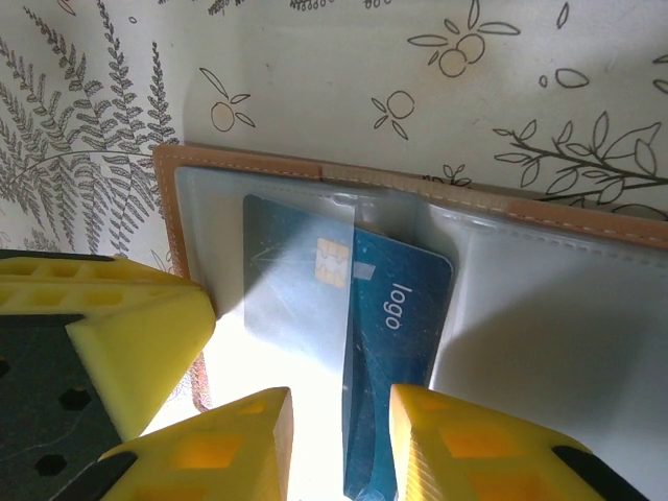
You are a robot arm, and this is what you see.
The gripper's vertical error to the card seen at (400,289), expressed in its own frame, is one inch up.
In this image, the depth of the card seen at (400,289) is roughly four inches.
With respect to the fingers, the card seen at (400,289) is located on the right.
